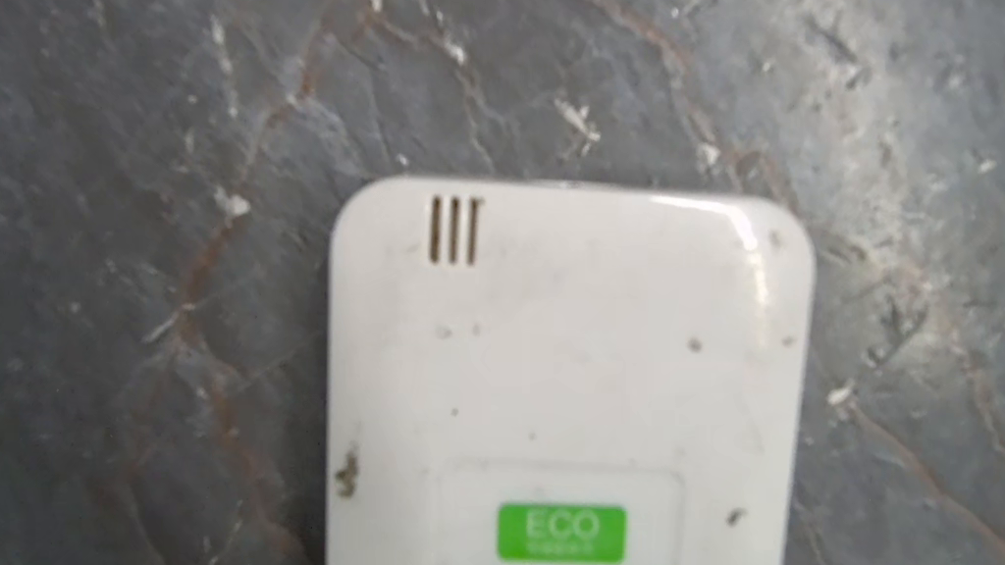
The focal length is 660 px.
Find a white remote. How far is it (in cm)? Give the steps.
Location: (567, 417)
Endpoints: (326, 528), (786, 534)
Apparent span = √((786 - 326)² + (534 - 528)²) = 460 px
Physical span ≈ 5.4 cm
Depth = focal length × physical span / apparent span = 660 × 5.4 / 460 = 7.7 cm
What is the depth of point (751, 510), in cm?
7.7
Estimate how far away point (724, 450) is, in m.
0.076
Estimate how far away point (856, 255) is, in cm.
9.0
